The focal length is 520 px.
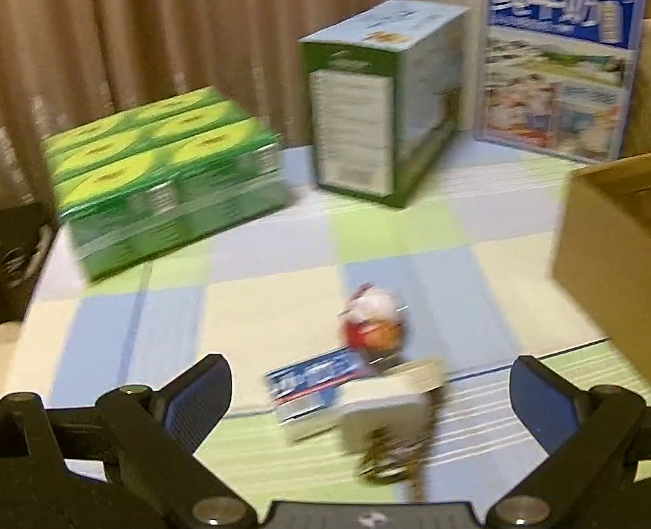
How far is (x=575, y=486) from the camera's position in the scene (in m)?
0.063

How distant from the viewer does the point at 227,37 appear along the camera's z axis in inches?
55.33

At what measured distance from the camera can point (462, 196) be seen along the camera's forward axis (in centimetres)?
65.1

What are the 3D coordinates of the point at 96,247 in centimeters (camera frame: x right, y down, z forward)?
(-25.2, -1.6, 53.1)

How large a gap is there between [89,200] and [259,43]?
107.3 centimetres

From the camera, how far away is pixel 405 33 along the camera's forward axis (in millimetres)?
563

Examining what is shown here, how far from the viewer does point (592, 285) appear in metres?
0.445

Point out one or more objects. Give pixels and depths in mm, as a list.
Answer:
- checked worktop (275,281): 546 mm
- blue-and-white packet (317,376): 406 mm
- red-and-white figurine (370,316): 413 mm

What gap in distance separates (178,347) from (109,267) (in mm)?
148

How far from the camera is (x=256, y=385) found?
0.441 meters

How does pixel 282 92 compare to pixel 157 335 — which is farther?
pixel 282 92

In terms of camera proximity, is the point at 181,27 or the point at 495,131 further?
the point at 181,27

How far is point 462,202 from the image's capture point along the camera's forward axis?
639 mm

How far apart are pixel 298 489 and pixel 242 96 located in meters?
1.352

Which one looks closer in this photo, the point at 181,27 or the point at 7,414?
the point at 7,414

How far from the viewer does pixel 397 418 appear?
1.159ft

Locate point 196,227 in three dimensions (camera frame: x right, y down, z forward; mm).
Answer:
(-151, -42, 590)

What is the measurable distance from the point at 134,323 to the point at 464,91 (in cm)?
59.7
